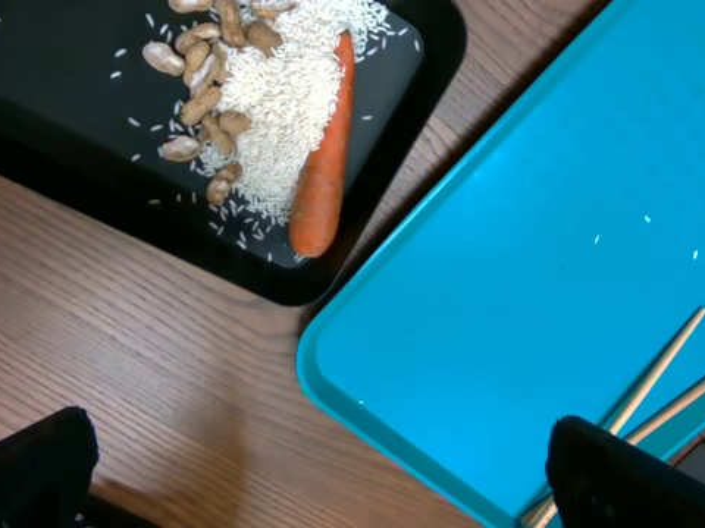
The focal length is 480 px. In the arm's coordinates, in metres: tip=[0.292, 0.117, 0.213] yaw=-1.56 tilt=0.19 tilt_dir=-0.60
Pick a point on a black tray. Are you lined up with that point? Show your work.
Black tray: at (46, 131)
Going straight down, the gripper lands at: (285, 220)
Error right in the image ≈ -0.135 m
Error up in the image ≈ 0.051 m
Image right, in the arm's axes = (cos(yaw), sin(yaw)) = (cos(-1.56), sin(-1.56)) = (0.011, -1.000)
Image up, in the arm's axes = (-sin(yaw), cos(yaw)) = (1.000, 0.011)
Move = error right · image right + error up · image up = -0.135 · (0.011, -1.000) + 0.051 · (1.000, 0.011) = (0.050, 0.136) m
New position = tip + move = (0.292, 0.117) + (0.050, 0.136) = (0.342, 0.253) m
Length of the move = √(0.050² + 0.136²) = 0.145 m
Lined up (within 0.02 m)? 0.145 ≥ 0.02, so no
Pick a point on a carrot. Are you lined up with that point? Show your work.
Carrot: at (319, 191)
Going straight down, the gripper lands at: (285, 220)
Error right in the image ≈ 0.019 m
Error up in the image ≈ 0.020 m
Image right, in the arm's axes = (cos(yaw), sin(yaw)) = (cos(-1.56), sin(-1.56)) = (0.011, -1.000)
Image up, in the arm's axes = (-sin(yaw), cos(yaw)) = (1.000, 0.011)
Move = error right · image right + error up · image up = 0.019 · (0.011, -1.000) + 0.020 · (1.000, 0.011) = (0.020, -0.019) m
New position = tip + move = (0.292, 0.117) + (0.020, -0.019) = (0.312, 0.098) m
Length of the move = √(0.020² + (-0.019)²) = 0.028 m
Lined up (within 0.02 m)? 0.028 ≥ 0.02, so no
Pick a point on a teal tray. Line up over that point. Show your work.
Teal tray: at (604, 222)
Going straight down, the gripper lands at: (285, 220)
Error right in the image ≈ 0.217 m
Error up in the image ≈ -0.005 m
Image right, in the arm's axes = (cos(yaw), sin(yaw)) = (cos(-1.56), sin(-1.56)) = (0.011, -1.000)
Image up, in the arm's axes = (-sin(yaw), cos(yaw)) = (1.000, 0.011)
Move = error right · image right + error up · image up = 0.217 · (0.011, -1.000) + (-0.005) · (1.000, 0.011) = (-0.003, -0.217) m
New position = tip + move = (0.292, 0.117) + (-0.003, -0.217) = (0.289, -0.100) m
Length of the move = √((-0.003)² + (-0.217)²) = 0.217 m
Lined up already (within 0.02 m)? 0.217 ≥ 0.02, so no
